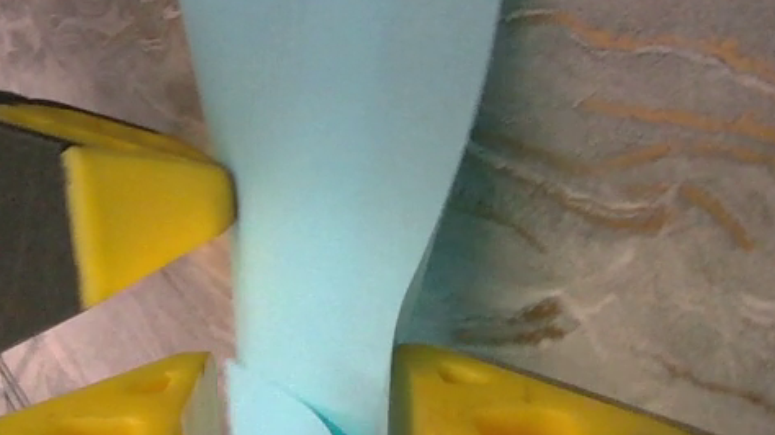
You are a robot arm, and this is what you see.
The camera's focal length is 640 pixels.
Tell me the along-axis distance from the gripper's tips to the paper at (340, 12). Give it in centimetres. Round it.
4 centimetres

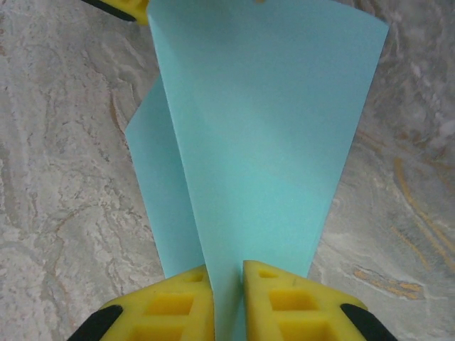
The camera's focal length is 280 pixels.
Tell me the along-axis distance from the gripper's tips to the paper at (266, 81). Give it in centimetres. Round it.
7 centimetres

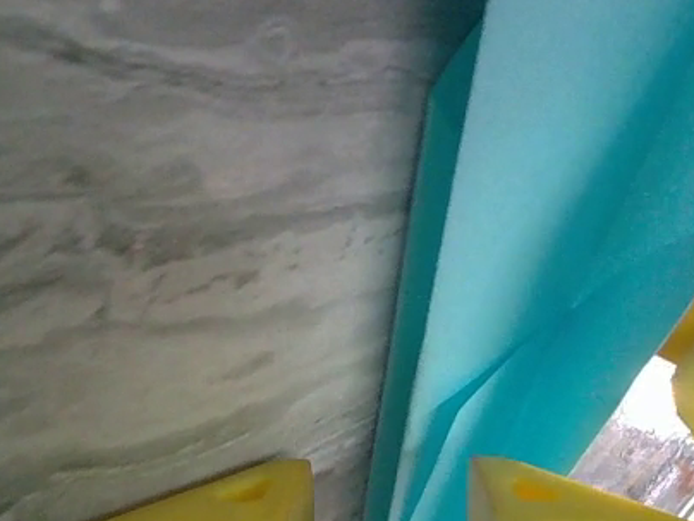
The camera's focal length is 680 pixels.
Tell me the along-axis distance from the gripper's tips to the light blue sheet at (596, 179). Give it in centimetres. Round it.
4 centimetres

